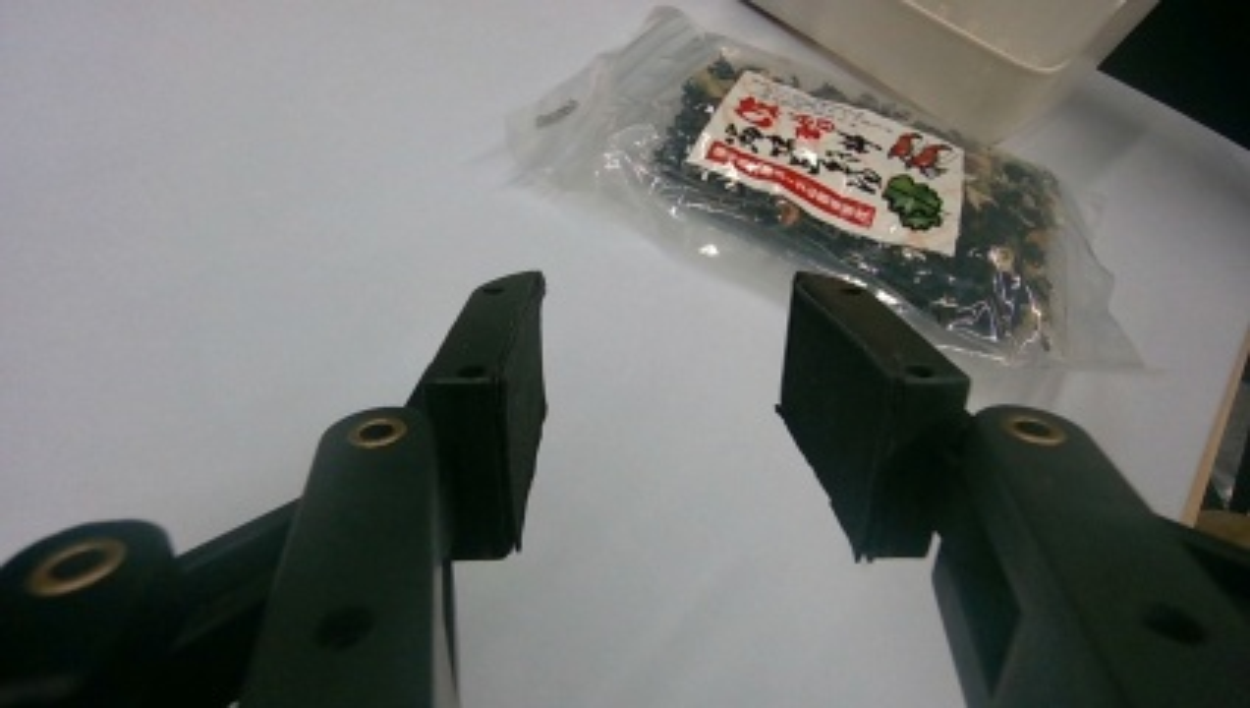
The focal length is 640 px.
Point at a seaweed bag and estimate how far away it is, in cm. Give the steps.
Position in the image: (744, 148)
Opposite edges: (558, 87), (1106, 295)
Span in pixels = √((1106 − 558)² + (295 − 87)²) = 586 px
Physical span ≈ 28.3 cm
Distance = focal length × physical span / span in pixels = 640 × 28.3 / 586 = 30.9 cm
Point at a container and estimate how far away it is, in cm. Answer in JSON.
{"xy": [983, 60], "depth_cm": 34.2}
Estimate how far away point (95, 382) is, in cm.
18.7
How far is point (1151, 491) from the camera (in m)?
0.246
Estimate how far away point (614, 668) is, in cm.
16.8
